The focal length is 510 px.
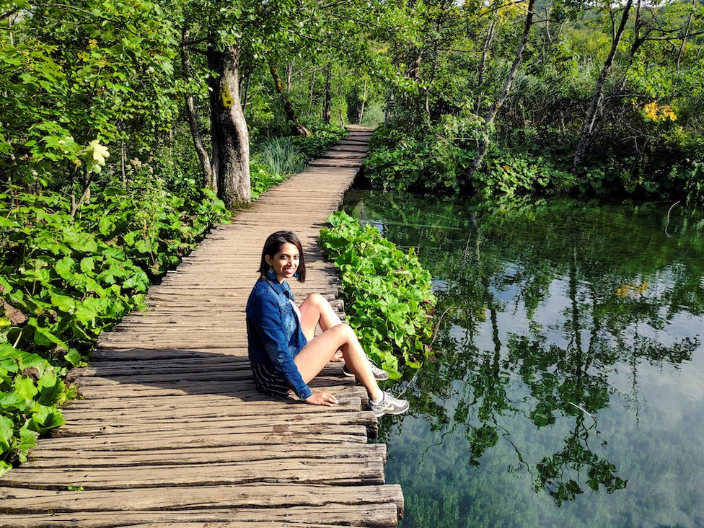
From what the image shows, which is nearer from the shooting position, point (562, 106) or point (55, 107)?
point (55, 107)

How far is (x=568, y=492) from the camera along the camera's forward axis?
4310 millimetres

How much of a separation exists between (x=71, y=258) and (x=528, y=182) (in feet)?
51.2

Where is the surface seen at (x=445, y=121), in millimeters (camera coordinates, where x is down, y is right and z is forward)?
(-5022, 3294, 17823)

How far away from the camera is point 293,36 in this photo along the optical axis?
8197mm

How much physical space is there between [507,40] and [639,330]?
1430 cm

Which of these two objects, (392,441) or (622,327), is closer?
(392,441)

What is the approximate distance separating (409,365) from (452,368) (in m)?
0.55

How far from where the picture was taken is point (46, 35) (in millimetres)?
6744

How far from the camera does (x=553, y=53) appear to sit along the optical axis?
14.2 meters

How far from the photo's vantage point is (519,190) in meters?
17.7

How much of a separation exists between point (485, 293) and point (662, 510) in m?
4.57

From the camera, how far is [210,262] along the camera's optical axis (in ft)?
23.5

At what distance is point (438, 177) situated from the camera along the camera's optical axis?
16949 mm

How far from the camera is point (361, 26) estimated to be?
10.0 meters

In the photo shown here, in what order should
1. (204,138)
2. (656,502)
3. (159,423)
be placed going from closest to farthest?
(159,423) < (656,502) < (204,138)

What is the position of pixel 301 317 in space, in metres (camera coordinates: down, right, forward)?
(0.45, -0.43, 4.30)

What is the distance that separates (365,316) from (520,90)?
16473mm

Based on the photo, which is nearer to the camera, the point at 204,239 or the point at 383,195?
the point at 204,239

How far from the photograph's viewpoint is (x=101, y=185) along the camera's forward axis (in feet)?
29.4

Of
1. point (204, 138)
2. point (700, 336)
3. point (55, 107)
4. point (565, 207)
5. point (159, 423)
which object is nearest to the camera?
point (159, 423)

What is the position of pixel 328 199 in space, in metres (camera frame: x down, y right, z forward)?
(-1.46, -0.53, 11.46)

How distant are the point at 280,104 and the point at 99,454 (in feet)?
64.3
